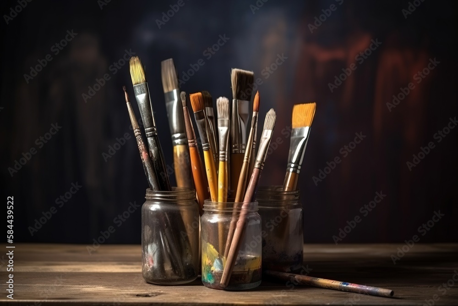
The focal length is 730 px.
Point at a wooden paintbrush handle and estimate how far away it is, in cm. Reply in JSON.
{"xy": [240, 228], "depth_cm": 79.2}
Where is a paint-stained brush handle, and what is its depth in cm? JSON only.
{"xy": [331, 284], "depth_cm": 80.2}
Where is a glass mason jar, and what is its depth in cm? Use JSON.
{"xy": [170, 236], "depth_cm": 82.8}
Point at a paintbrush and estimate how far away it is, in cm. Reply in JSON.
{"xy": [155, 186], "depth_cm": 83.9}
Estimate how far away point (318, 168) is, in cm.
104.9
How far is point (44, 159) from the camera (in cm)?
104.1
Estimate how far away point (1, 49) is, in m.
1.038
